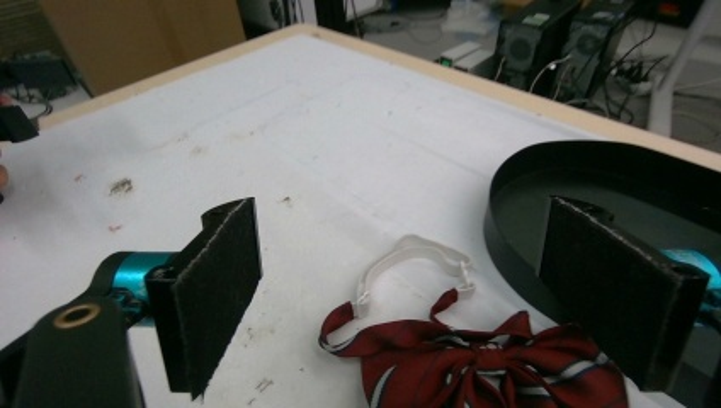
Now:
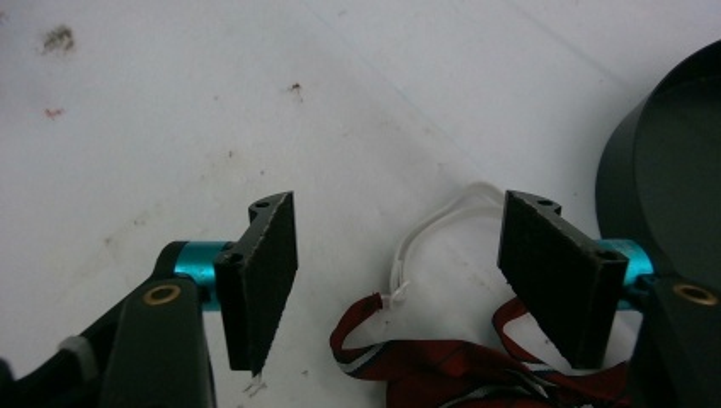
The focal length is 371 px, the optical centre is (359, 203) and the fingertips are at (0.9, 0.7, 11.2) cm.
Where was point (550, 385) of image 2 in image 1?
[465, 337]
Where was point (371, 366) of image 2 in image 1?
[350, 347]
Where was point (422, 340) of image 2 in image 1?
[381, 323]
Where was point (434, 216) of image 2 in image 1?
[382, 256]
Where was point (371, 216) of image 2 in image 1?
[342, 266]
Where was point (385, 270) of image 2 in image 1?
[353, 291]
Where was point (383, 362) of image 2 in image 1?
[358, 344]
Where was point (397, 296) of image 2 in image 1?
[361, 300]
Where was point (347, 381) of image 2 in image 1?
[332, 369]
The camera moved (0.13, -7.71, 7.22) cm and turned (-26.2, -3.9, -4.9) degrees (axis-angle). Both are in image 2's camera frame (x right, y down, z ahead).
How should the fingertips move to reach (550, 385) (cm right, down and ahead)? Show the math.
Match in image 1: (465, 337)
Lens distortion: small
Corrected for the turn = (465, 337) rotated by (26.2, 3.9, 4.9) degrees = (482, 172)
Parallax in y = 172 - 385 = -213 px
Pixels from centre = 172 - 203 = -31 px
Depth = (focal length × move down - pixels from centre × move ahead) / parallax = (371 × (-7.71) - (-31) × 7.22) / (-213) = (-2860.41 - (-223.82)) / (-213) = -2636.59 / (-213) = 12.4 cm
Right of the camera = (x - centre x) × depth / focal length = (550 - 359) × 12.4 / 371 = 6.4 cm
Down from the camera = (y - centre y) × depth / focal length = (385 - 203) × 12.4 / 371 = 6.1 cm
Offset = (right, down, depth) - fingertips = (6.4, 6.1, 12.4) - (0.9, 0.7, 11.2) = (5.5, 5.4, 1.2) cm
Between the fingers? no
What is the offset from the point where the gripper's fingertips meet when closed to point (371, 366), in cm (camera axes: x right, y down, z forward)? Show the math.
Match in image 1: (350, 347)
Lens distortion: small
Corrected for the turn = (350, 347) rotated by (26.2, 3.9, 4.9) degrees = (371, 171)
Parallax in y = 171 - 366 = -195 px
Pixels from centre = 171 - 203 = -32 px
Depth = (focal length × move down - pixels from centre × move ahead) / parallax = (371 × (-7.71) - (-32) × 7.22) / (-195) = (-2860.41 - (-231.04)) / (-195) = -2629.37 / (-195) = 13.5 cm
Right of the camera = (x - centre x) × depth / focal length = (371 - 359) × 13.5 / 371 = 0.4 cm
Down from the camera = (y - centre y) × depth / focal length = (366 - 203) × 13.5 / 371 = 5.9 cm
Offset = (right, down, depth) - fingertips = (0.4, 5.9, 13.5) - (0.9, 0.7, 11.2) = (-0.5, 5.2, 2.3) cm
Between the fingers? no
